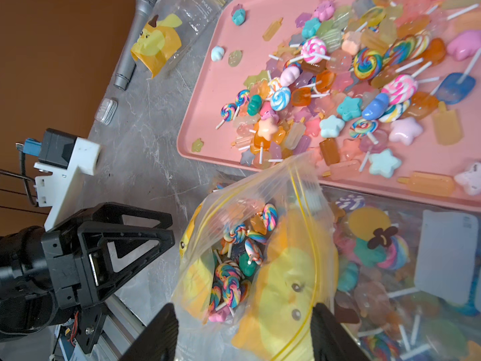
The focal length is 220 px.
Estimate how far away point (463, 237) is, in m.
0.153
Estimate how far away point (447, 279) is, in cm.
15.0
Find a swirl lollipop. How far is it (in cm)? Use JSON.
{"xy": [367, 62], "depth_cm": 21.8}
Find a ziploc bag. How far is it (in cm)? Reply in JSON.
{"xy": [238, 341], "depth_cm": 20.5}
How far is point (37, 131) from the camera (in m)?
0.557
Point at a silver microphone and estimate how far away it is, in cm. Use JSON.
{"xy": [122, 79], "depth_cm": 53.7}
